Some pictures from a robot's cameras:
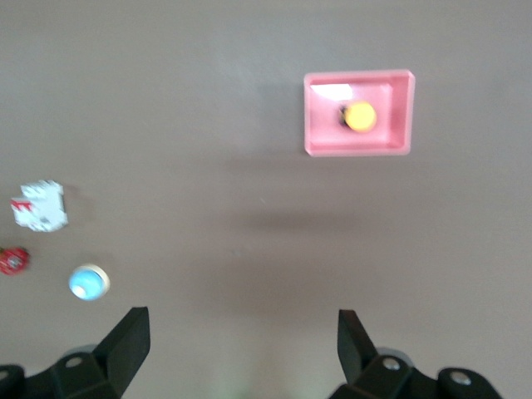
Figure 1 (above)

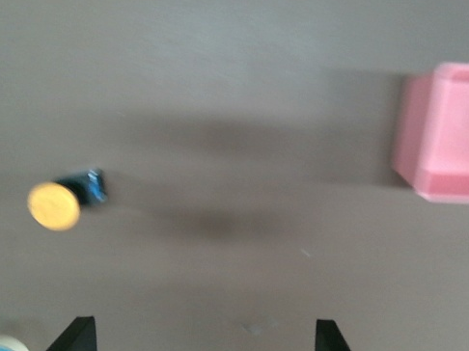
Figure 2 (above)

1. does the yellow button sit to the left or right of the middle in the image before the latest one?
right
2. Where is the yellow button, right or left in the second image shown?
left
